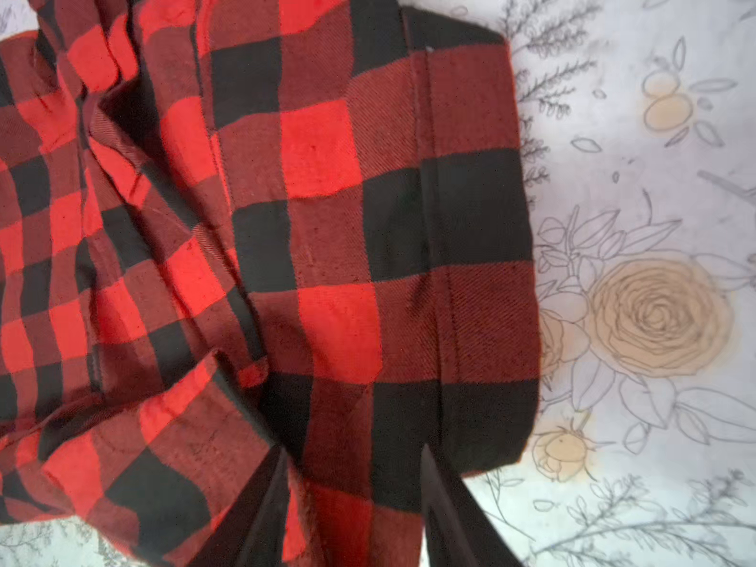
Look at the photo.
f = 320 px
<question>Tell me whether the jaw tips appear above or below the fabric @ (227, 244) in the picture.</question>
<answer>below</answer>
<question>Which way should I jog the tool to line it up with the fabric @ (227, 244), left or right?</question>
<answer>left</answer>
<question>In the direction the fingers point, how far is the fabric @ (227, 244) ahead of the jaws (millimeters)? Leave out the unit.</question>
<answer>97</answer>
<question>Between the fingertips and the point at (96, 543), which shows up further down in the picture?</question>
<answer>the point at (96, 543)</answer>
